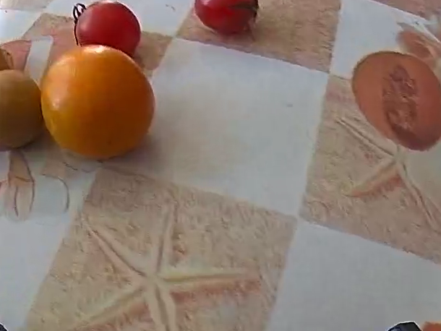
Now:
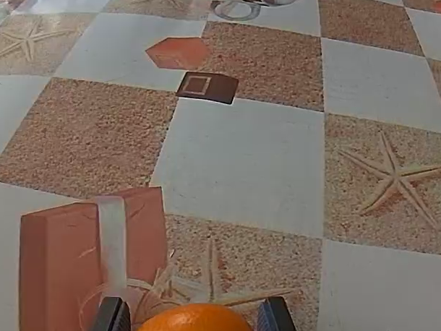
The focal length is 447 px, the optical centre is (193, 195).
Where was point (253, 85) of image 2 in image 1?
out of view
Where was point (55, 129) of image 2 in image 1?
out of view
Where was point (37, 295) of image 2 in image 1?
out of view
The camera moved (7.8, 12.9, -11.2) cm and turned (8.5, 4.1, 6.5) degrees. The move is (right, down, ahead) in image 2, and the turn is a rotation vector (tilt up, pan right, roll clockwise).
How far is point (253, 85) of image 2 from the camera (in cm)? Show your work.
In image 1: out of view, so can't triangulate
Depth ≈ 19.6 cm
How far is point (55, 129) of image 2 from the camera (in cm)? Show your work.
In image 1: out of view, so can't triangulate
Depth ≈ 17.9 cm
